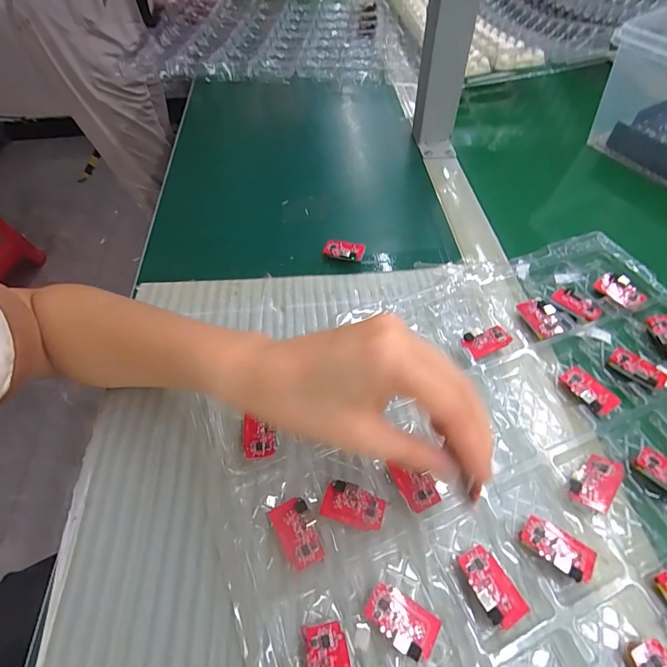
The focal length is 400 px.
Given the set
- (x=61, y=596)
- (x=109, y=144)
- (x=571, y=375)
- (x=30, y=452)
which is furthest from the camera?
(x=30, y=452)

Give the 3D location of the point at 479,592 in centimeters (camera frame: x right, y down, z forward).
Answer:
(7.4, 13.2, 20.3)

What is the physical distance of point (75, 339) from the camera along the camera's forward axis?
0.840 ft

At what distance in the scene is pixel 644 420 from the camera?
0.875ft

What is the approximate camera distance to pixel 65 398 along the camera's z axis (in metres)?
1.14

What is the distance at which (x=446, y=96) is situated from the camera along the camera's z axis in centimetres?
45.0

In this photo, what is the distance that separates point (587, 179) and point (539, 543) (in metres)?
0.51

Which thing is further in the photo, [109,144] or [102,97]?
[109,144]

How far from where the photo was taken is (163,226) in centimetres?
88.3

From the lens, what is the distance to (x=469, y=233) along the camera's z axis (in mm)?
443

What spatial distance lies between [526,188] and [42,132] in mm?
2302

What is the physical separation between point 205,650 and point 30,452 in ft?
3.84

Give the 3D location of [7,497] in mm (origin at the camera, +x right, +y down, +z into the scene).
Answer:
(-850, 428, 1040)

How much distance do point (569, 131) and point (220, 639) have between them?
2.535ft

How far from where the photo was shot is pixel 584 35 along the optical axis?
56.3cm

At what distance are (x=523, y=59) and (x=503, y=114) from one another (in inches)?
3.63

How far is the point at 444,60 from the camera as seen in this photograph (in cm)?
41.9

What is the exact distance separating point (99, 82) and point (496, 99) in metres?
0.79

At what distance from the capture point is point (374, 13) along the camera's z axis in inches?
29.47

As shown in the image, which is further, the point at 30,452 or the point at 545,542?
the point at 30,452

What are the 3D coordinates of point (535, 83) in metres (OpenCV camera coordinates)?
(0.324, -0.401, 0.638)

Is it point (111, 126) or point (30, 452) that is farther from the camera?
point (30, 452)

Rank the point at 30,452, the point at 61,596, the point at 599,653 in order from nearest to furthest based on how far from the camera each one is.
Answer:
the point at 599,653
the point at 61,596
the point at 30,452
